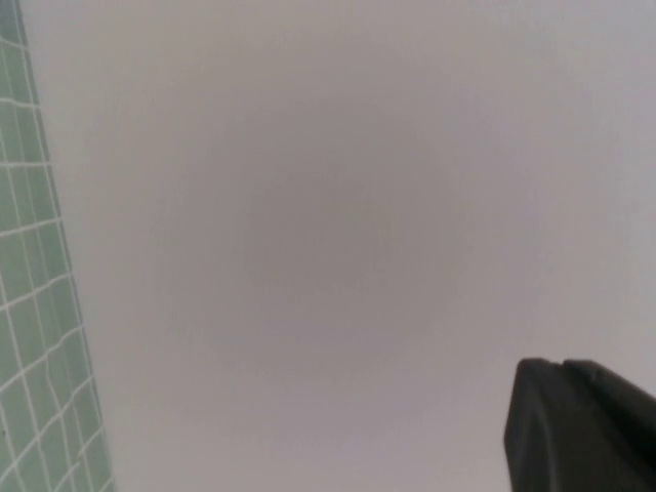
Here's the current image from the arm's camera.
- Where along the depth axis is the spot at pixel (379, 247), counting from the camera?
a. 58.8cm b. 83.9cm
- a. 58.8cm
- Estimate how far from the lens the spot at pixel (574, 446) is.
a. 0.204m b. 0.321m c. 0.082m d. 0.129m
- c. 0.082m
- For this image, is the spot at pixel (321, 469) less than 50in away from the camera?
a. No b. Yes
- b. Yes
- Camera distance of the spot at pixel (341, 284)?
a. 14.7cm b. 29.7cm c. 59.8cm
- c. 59.8cm
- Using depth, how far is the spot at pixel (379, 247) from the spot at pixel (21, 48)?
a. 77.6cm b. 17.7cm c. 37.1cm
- c. 37.1cm
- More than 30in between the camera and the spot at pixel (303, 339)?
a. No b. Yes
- a. No
